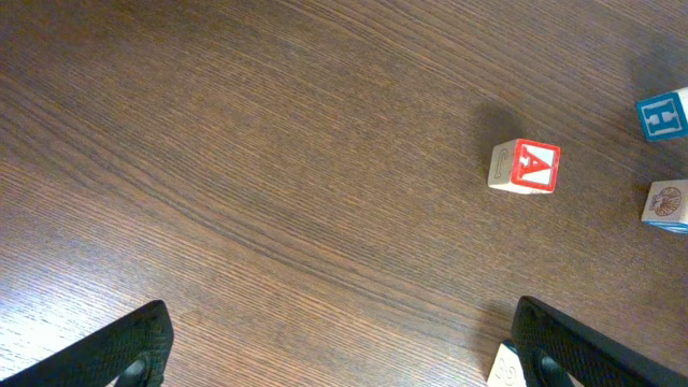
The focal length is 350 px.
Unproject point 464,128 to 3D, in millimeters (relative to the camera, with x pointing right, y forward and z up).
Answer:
(85, 248, 47)

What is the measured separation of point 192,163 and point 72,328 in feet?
0.432

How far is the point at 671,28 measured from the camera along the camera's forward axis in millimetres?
262

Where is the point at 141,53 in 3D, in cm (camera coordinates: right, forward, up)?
(-13.8, 23.4, 9.6)

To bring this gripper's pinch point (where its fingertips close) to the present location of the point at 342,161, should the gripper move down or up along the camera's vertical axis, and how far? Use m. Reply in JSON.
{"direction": "up", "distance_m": 0.056}

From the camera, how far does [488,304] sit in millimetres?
245

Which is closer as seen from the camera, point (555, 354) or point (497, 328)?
point (555, 354)

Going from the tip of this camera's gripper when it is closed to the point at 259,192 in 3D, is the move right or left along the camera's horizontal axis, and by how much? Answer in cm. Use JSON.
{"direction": "left", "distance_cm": 5.7}

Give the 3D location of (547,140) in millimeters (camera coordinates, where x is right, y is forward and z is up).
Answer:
(147, 252, 39)

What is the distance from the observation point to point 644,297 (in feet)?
0.833

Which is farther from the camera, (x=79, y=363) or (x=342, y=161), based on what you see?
(x=342, y=161)

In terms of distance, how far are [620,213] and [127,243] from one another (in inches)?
13.72

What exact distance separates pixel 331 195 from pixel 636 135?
0.232m

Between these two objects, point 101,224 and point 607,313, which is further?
point 607,313

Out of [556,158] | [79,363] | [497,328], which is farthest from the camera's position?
[497,328]

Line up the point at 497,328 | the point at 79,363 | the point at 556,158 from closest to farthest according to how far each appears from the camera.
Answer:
the point at 79,363 < the point at 556,158 < the point at 497,328

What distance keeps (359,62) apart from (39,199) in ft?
0.759

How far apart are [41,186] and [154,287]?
0.323 feet

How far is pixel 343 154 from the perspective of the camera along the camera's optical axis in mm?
242

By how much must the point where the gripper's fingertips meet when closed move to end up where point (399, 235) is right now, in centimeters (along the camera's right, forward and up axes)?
(3.9, 14.7, 0.5)

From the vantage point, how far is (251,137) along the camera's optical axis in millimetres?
237

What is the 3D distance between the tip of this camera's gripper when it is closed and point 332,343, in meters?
0.157

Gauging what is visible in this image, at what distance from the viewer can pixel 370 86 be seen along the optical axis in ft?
0.802

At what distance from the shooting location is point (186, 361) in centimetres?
23.0

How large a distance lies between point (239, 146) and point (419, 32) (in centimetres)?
15.1

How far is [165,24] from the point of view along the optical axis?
0.773ft

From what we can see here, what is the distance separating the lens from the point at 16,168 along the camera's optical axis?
225 mm
